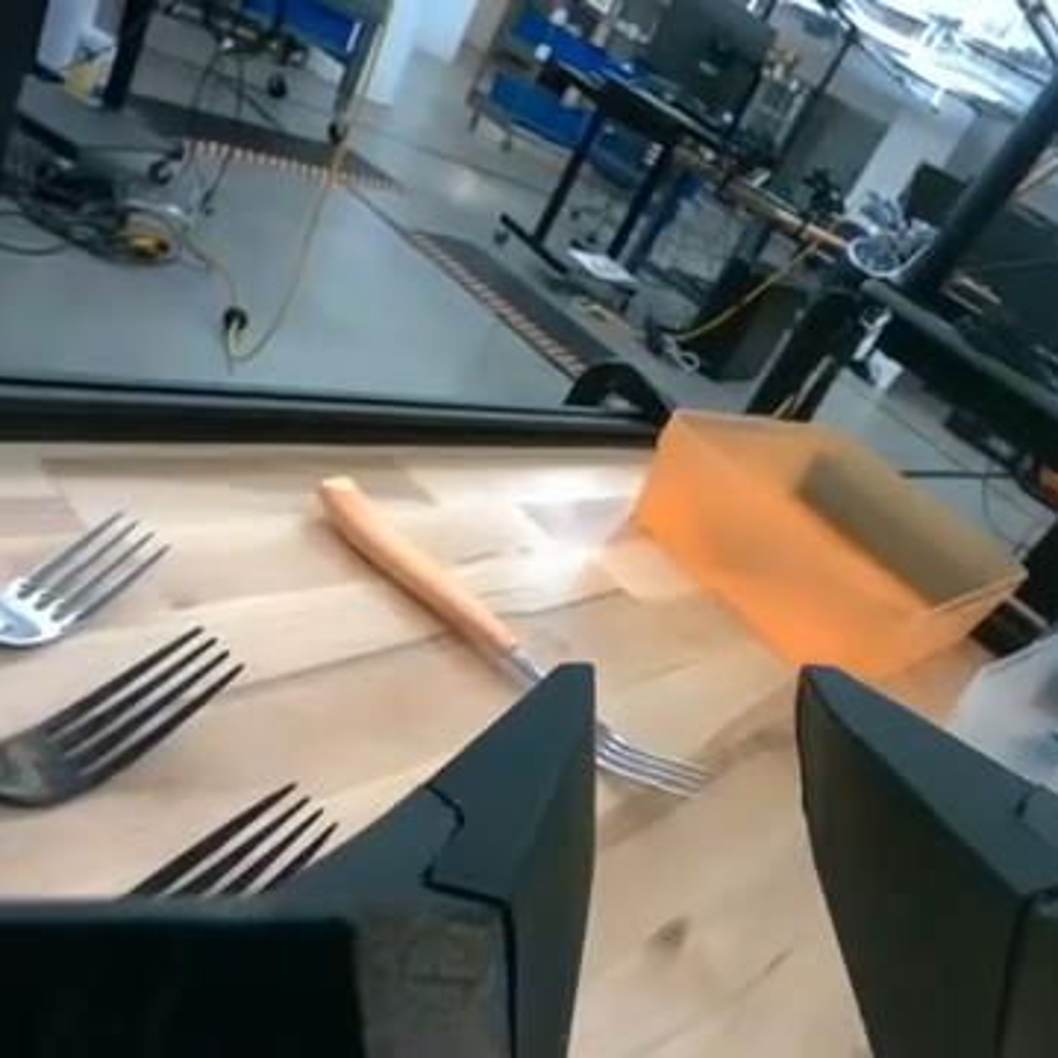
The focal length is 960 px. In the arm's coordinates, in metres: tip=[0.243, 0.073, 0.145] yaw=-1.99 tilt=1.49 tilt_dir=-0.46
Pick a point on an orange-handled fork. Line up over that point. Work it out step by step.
Orange-handled fork: pixel (448, 589)
Where the gripper would land: below the picture
Offset right in the picture ≈ -0.009 m
Offset up in the picture ≈ 0.251 m
Picture right, in the arm's axes = (cos(yaw), sin(yaw)) = (cos(-1.99), sin(-1.99)) = (-0.407, -0.913)
Picture up, in the arm's axes = (-sin(yaw), cos(yaw)) = (0.913, -0.407)
Move = offset right × picture right + offset up × picture up = -0.009 × (-0.407, -0.913) + 0.251 × (0.913, -0.407) = (0.233, -0.094) m
Target = tip + move = (0.243, 0.073) + (0.233, -0.094) = (0.476, -0.021) m
Distance to move = √(0.233² + (-0.094)²) = 0.251 m
Lined up before moving (within 0.02 m)? 0.251 ≥ 0.02, so no
